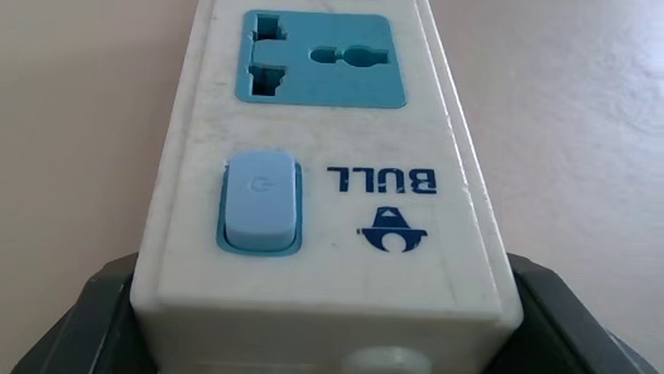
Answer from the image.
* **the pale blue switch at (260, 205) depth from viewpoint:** 7.7 cm
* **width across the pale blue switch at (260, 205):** 1.1 cm
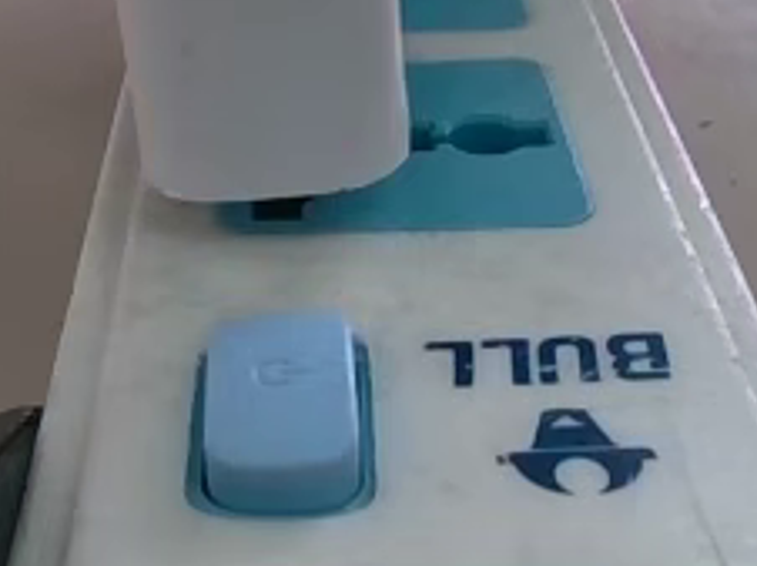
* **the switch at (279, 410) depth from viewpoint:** 9.1 cm
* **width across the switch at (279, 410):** 1.2 cm
